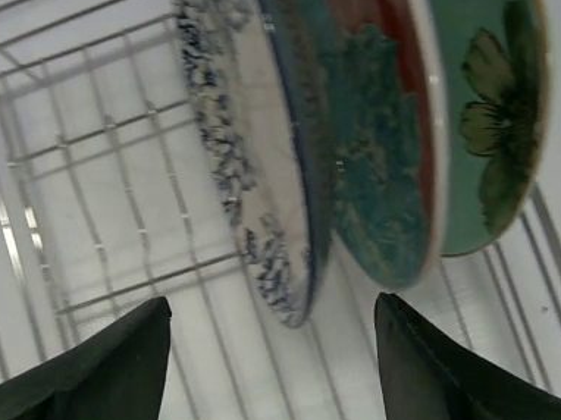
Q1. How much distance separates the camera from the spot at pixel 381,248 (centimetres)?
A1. about 29.6 centimetres

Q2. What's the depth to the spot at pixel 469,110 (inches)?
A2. about 10.2 inches

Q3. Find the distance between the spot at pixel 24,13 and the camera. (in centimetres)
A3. about 44.1 centimetres

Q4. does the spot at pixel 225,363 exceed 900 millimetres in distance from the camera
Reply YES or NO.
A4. NO

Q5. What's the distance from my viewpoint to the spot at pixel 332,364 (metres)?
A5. about 0.377 metres

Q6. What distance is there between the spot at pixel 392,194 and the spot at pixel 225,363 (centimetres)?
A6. about 17.7 centimetres

